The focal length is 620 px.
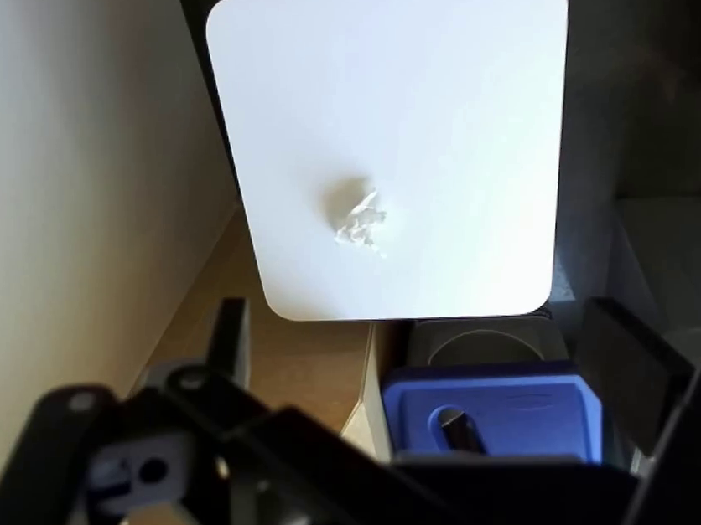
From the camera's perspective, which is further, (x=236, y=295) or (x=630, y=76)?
(x=630, y=76)

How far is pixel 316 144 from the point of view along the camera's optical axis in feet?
2.24

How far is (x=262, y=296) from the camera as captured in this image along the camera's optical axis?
0.96 m

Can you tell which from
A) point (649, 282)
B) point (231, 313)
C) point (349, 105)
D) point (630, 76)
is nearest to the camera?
point (231, 313)

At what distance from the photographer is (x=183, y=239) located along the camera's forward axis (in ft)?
3.41

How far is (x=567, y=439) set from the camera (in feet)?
2.74

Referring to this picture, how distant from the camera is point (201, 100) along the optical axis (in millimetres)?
1134

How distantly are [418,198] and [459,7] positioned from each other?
21.0cm

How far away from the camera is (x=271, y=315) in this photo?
0.92 m

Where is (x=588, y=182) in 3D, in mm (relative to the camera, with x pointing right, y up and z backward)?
(507, 174, -1370)

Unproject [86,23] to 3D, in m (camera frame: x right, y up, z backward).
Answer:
(-0.350, 0.318, -0.786)

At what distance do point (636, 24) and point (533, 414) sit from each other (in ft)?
2.61

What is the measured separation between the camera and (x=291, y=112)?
0.66 m

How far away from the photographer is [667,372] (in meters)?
0.13

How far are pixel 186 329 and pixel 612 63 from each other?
0.95 meters

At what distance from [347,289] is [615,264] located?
0.83 m

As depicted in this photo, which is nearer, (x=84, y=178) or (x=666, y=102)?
(x=84, y=178)

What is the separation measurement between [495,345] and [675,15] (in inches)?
29.76

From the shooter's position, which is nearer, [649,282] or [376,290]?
[376,290]

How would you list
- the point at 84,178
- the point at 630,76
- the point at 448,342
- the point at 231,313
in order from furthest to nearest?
1. the point at 630,76
2. the point at 448,342
3. the point at 84,178
4. the point at 231,313

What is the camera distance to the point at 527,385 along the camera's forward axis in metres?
0.81

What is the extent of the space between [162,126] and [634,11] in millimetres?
885

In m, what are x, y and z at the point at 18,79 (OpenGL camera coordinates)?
(-0.372, 0.205, -0.659)
